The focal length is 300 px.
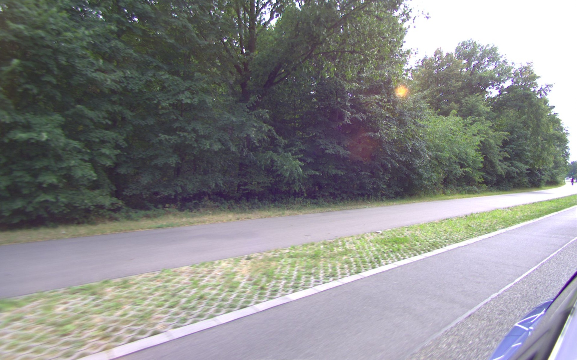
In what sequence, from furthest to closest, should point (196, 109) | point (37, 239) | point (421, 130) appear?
point (421, 130) → point (196, 109) → point (37, 239)

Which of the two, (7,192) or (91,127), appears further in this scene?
(91,127)

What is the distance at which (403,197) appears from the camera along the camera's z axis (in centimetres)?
1832

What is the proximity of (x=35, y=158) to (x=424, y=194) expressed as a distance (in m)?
20.1

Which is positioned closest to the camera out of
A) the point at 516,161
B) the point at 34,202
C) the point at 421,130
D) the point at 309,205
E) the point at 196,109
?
the point at 34,202

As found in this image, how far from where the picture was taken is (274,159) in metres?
12.9

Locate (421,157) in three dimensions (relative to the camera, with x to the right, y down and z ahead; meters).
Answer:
(9.23, -1.27, 20.10)

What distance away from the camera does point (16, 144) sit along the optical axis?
7.45 meters

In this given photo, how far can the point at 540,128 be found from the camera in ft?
123

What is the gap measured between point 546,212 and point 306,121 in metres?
12.4

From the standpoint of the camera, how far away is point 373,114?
15629 millimetres

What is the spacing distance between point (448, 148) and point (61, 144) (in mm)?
21605

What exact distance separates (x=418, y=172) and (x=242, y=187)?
12.4m

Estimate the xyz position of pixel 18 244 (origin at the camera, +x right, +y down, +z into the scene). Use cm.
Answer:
(-545, 134, 610)

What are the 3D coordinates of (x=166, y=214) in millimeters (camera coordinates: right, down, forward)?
(-3907, 1210, 9899)

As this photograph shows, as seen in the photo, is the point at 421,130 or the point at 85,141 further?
the point at 421,130

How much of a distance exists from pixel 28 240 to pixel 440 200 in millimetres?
18209

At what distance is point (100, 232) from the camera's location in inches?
288

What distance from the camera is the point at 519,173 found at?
35226 millimetres

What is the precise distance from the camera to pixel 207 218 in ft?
31.1

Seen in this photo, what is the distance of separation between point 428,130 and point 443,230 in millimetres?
12766

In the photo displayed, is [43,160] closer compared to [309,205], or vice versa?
[43,160]

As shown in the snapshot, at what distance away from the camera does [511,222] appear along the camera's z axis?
1015cm
